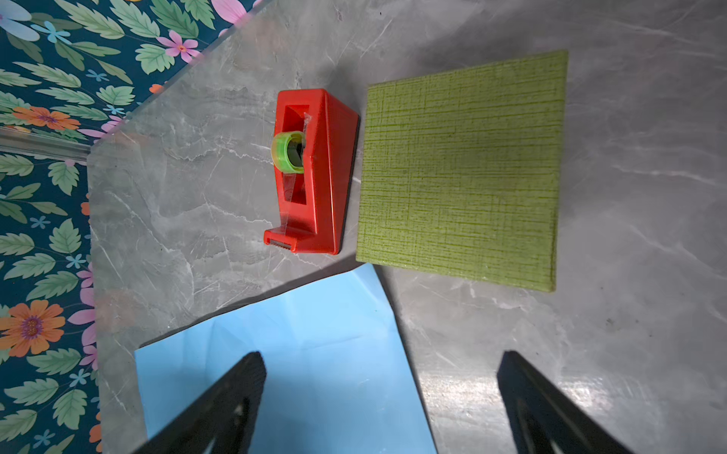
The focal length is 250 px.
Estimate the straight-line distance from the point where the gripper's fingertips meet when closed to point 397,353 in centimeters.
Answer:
18.6

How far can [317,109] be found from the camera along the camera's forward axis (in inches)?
9.06

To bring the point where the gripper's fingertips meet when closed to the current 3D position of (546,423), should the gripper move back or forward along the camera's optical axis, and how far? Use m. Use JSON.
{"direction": "back", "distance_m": 0.026}

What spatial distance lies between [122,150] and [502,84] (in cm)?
73.2

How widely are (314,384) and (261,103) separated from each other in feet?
1.17

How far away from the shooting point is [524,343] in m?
0.21

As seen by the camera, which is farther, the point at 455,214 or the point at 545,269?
the point at 455,214

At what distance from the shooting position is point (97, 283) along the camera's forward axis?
0.56 meters

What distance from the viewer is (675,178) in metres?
0.18

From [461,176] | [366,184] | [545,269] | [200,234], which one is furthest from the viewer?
[200,234]

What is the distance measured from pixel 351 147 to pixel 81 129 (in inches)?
29.18

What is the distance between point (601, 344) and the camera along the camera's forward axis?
193 millimetres

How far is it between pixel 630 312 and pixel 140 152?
0.76 metres

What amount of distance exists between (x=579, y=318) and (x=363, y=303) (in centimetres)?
19.3

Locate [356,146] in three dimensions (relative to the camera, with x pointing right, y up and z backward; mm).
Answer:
(-27, 78, -289)

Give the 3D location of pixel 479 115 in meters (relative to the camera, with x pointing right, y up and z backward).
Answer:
(0.063, 0.062, -0.162)

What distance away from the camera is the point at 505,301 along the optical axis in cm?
22.2

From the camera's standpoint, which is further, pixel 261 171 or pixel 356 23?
pixel 261 171

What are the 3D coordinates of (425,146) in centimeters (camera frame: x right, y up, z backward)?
(3.1, 4.7, -17.7)

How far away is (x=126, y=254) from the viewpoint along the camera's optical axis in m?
0.51

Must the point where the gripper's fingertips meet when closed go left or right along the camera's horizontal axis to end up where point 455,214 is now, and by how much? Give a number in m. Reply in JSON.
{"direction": "right", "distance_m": 0.050}

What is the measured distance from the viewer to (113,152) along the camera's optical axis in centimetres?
55.5

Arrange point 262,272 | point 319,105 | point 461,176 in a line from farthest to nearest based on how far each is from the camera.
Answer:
1. point 262,272
2. point 319,105
3. point 461,176

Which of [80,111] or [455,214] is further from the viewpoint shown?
[80,111]

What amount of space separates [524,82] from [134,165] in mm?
688

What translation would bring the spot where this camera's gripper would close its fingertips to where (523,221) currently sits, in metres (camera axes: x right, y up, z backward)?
(0.085, 0.049, -0.056)

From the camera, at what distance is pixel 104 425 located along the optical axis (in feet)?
1.74
